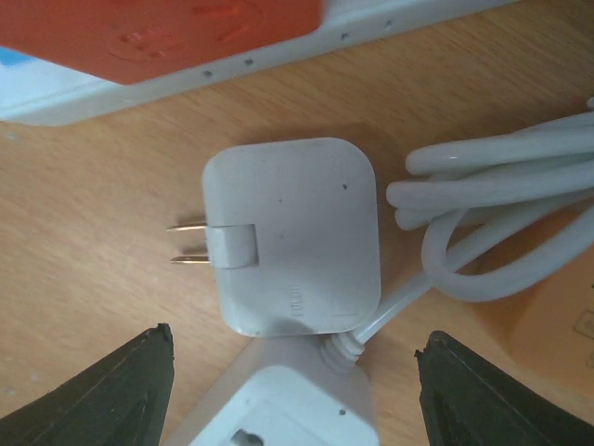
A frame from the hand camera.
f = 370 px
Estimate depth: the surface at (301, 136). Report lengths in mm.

128mm

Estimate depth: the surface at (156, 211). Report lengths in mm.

135mm

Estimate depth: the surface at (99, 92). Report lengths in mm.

101mm

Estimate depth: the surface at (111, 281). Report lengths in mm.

141mm

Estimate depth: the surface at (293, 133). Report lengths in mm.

127mm

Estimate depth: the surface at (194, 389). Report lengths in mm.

148mm

